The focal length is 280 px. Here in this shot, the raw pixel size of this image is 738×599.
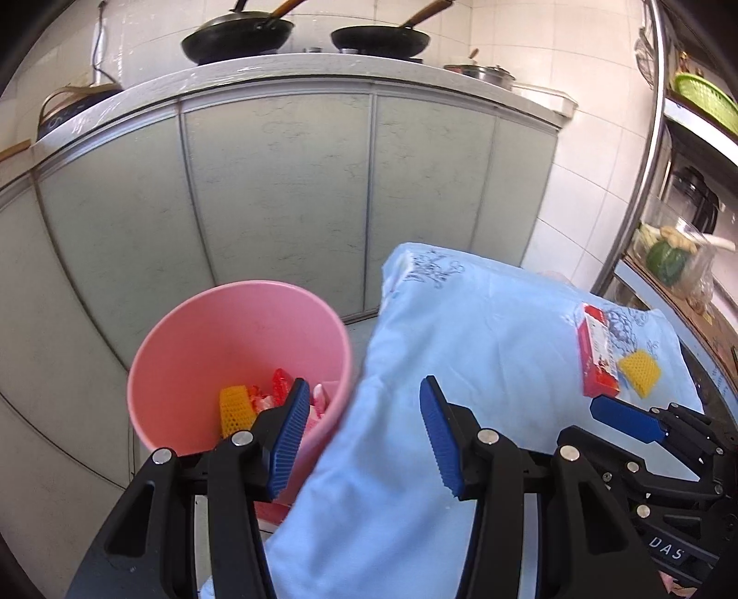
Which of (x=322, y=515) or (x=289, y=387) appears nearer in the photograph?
(x=322, y=515)

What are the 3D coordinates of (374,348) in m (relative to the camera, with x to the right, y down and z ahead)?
(0.007, 0.032, 0.256)

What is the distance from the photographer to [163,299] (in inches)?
21.95

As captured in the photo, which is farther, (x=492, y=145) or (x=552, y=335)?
(x=492, y=145)

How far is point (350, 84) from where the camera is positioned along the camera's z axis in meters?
0.44

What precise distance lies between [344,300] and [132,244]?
594mm

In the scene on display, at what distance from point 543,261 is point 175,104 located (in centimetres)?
130.5

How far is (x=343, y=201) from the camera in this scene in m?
0.62

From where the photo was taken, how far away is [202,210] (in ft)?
1.59

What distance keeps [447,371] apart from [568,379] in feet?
0.45

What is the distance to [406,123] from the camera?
0.55 meters

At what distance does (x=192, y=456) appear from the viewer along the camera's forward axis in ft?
0.23

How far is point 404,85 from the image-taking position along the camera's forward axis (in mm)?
475

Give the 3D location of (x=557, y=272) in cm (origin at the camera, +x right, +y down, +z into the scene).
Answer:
(77.9, -16.8, 96.6)

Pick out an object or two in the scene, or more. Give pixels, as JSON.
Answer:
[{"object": "steel pot", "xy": [482, 75]}]

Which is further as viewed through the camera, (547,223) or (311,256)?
(547,223)

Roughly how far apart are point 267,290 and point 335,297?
498 millimetres

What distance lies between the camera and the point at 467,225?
84.1 cm
